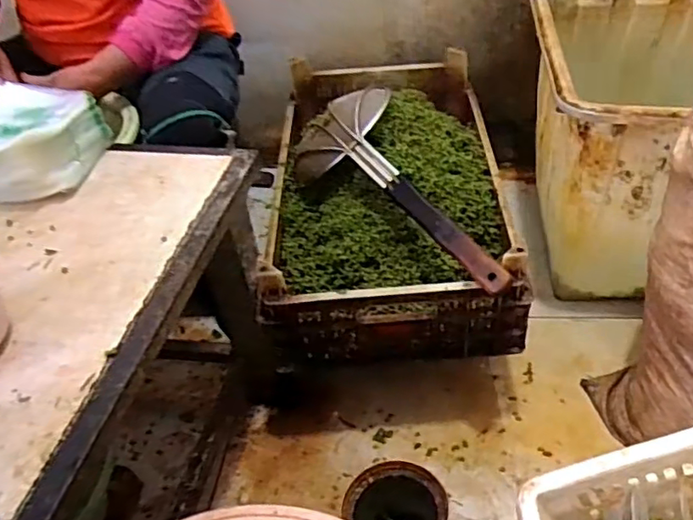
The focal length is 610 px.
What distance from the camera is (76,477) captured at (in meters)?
0.50

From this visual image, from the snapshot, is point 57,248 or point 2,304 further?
point 57,248

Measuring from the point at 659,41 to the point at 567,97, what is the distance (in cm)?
53.1

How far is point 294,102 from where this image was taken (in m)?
1.30

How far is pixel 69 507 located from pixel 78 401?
0.288ft

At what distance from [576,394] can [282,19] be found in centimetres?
98.5

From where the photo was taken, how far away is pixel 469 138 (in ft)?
3.62

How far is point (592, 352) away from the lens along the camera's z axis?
41.41 inches

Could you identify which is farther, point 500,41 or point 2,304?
point 500,41

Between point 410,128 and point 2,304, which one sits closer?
point 2,304

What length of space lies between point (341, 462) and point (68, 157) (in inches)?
22.44

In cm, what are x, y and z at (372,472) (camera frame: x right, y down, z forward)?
(3.6, 26.8, 75.4)

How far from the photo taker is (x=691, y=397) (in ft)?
2.59

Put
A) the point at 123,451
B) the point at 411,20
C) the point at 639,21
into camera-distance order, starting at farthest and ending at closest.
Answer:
the point at 411,20
the point at 639,21
the point at 123,451

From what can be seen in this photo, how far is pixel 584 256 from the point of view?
1074 mm

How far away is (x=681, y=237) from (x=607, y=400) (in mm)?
344

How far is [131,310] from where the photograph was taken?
0.63 metres

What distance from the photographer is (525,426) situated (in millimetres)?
971

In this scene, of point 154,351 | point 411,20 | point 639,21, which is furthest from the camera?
point 411,20

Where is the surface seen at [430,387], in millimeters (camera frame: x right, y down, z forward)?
(154, 229, 1072)

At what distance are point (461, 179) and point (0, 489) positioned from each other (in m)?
0.75

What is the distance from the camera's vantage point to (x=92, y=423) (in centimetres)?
52.8

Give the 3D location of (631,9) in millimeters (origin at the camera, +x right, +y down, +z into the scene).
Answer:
(579, -505, 1194)
